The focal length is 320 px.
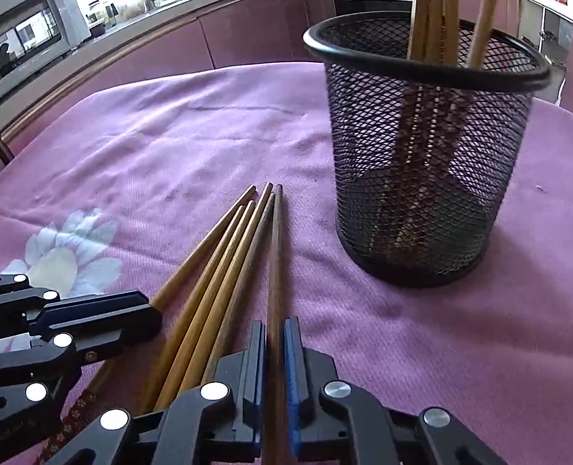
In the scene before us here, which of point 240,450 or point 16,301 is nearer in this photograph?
point 240,450

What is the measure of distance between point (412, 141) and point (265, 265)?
91 mm

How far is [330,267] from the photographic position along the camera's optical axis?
146 millimetres

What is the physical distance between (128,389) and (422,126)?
15.2 centimetres

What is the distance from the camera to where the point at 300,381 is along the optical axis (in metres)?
0.080

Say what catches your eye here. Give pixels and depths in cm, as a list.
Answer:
- darker chopstick (276, 254): 15.2 cm

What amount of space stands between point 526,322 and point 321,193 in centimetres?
12.7

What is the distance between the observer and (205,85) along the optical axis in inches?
12.27

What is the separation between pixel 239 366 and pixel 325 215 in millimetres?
98

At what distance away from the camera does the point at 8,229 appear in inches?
8.97

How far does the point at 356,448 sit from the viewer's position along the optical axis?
5.6 centimetres

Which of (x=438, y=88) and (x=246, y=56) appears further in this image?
(x=246, y=56)

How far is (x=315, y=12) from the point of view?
176.0 cm

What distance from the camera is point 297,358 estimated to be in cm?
9.0

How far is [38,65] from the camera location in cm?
55.1

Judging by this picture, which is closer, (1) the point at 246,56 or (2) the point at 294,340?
(2) the point at 294,340

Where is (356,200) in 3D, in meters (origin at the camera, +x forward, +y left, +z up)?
(0.126, -0.028, 0.013)

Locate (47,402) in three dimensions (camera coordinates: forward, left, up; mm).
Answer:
(67, 73, -51)
